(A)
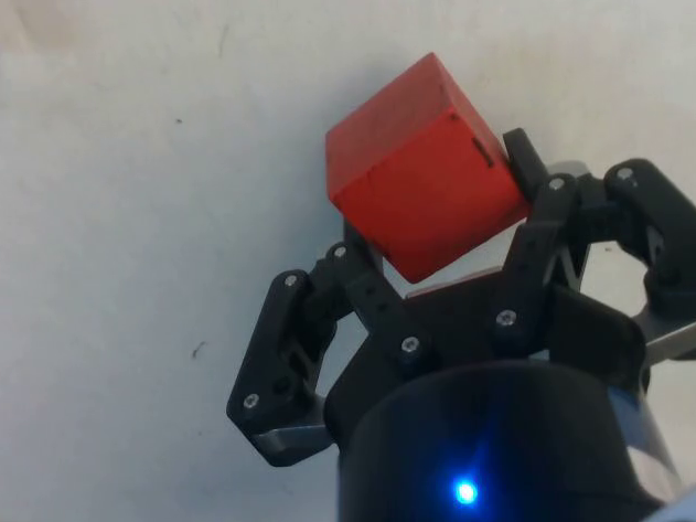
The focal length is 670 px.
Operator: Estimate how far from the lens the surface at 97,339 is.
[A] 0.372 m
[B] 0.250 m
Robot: A
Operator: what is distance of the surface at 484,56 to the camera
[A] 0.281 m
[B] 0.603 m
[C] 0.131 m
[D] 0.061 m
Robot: A
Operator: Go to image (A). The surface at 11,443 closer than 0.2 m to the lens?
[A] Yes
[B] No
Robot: B
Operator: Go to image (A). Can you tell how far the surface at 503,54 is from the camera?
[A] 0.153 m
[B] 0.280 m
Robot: B
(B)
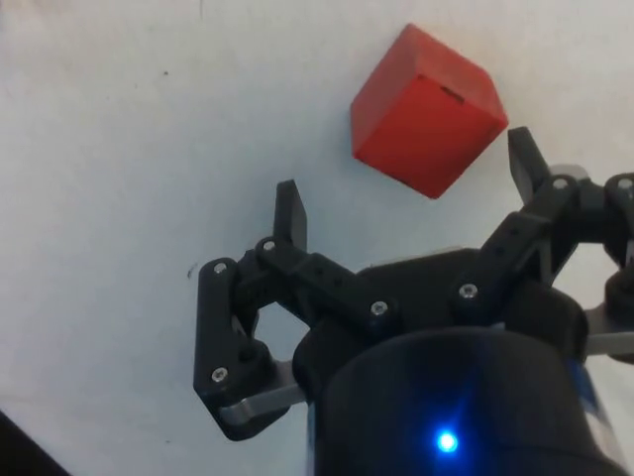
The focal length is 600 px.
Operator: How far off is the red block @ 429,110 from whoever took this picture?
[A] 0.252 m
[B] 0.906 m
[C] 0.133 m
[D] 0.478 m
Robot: A
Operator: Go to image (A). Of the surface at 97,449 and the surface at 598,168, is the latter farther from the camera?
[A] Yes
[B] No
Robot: B
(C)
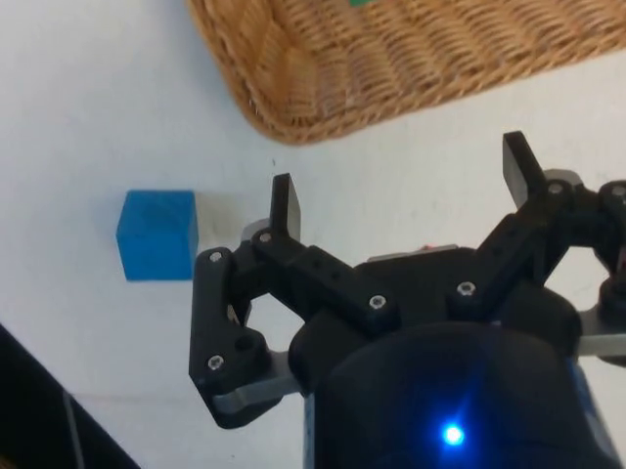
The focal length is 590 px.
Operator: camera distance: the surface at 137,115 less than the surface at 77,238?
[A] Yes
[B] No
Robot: A
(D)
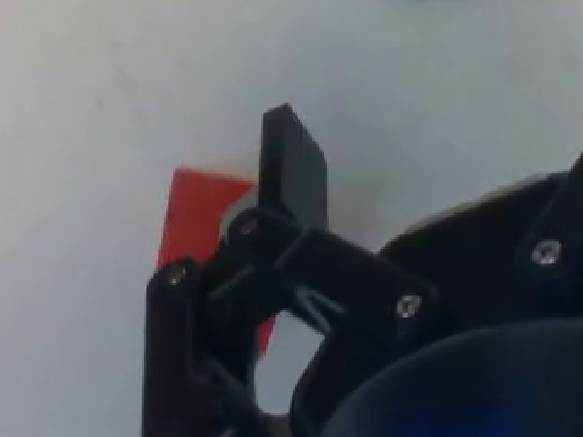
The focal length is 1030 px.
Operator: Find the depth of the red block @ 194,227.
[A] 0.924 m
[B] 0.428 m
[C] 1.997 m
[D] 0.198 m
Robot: B
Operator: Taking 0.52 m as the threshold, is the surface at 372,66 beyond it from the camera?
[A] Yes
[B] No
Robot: B
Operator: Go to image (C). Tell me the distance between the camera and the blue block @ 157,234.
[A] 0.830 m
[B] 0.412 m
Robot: B
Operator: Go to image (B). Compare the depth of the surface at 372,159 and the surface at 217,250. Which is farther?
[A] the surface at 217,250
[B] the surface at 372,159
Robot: A
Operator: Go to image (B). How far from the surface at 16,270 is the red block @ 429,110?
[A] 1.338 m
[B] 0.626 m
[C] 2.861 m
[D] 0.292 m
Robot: D
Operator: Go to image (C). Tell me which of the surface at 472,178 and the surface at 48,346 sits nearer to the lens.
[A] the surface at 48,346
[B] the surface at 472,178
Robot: B
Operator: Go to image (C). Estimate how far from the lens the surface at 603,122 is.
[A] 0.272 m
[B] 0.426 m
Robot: B
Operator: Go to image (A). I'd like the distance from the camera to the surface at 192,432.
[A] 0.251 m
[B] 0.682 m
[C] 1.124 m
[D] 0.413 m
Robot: D
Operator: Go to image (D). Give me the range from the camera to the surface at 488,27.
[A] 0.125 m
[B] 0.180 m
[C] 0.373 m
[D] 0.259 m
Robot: C
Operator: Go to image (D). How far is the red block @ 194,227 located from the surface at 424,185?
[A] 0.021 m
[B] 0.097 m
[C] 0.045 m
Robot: B
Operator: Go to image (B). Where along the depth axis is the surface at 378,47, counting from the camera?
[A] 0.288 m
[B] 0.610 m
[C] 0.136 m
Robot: A
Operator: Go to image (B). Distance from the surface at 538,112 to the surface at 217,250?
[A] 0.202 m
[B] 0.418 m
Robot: A
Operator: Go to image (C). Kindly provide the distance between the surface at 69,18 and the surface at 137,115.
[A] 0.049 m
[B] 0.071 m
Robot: B
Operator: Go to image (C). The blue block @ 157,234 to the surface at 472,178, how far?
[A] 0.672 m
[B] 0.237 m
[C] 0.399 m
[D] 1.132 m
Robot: B
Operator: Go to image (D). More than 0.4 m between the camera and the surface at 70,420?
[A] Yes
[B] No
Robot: A
